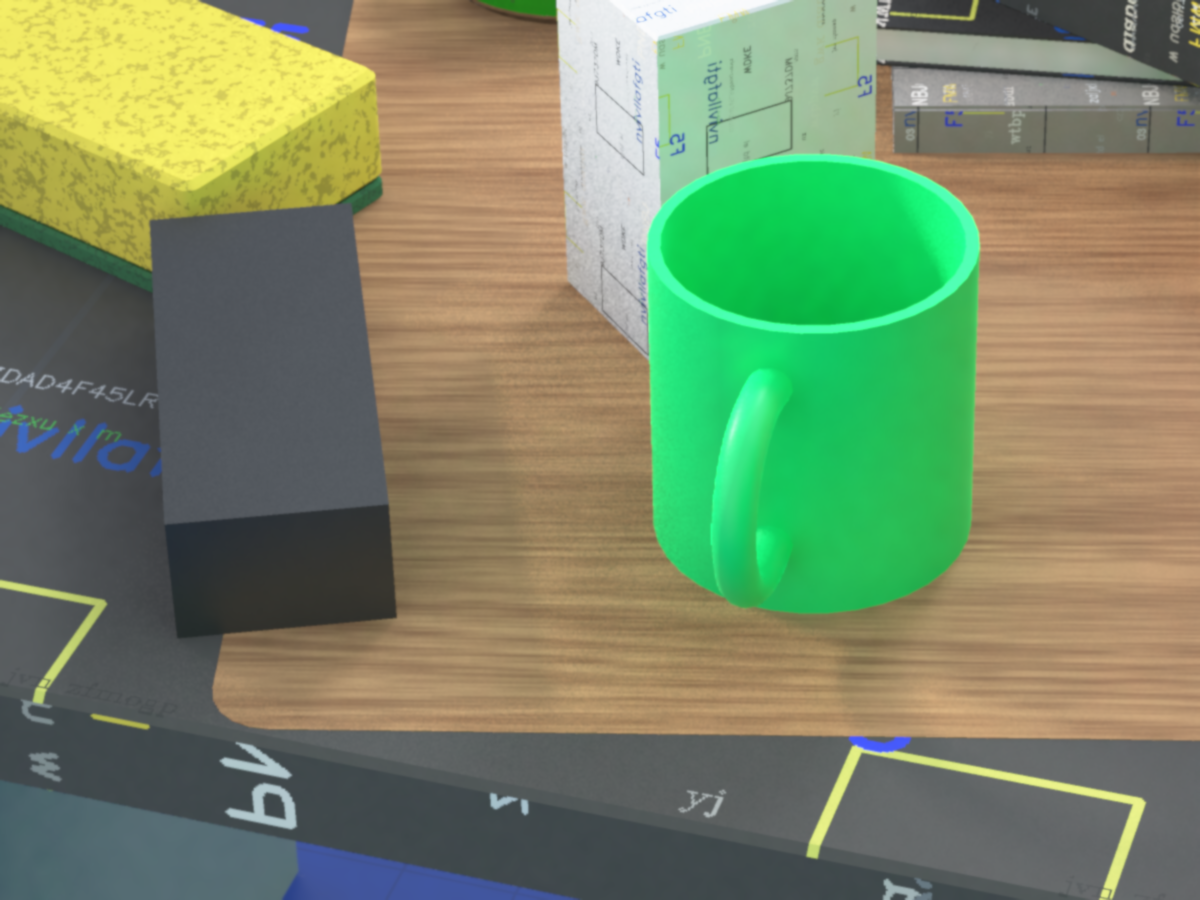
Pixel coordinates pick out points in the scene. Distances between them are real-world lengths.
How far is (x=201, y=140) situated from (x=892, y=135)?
0.194 meters

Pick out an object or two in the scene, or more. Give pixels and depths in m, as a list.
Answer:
- block (268,423): 0.959 m

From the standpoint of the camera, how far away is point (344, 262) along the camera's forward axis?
1014mm

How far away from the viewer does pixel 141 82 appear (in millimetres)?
1076

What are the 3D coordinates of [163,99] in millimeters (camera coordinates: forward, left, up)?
(1068, 113, 91)

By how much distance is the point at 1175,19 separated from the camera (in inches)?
42.43

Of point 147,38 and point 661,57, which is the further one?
point 147,38

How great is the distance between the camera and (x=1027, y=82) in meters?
1.112

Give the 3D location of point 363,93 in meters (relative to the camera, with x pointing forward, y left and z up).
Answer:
(1.076, 0.062, 0.093)

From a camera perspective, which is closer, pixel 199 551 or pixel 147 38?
pixel 199 551

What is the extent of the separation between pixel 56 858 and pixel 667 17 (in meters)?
0.751

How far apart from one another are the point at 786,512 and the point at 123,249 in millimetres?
221

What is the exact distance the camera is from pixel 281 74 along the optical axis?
3.533ft

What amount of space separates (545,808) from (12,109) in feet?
0.902

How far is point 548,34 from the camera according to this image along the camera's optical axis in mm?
1169

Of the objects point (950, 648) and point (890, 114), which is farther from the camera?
point (890, 114)

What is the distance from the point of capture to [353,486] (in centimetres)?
93.7

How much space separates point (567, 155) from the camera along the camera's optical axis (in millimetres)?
1039
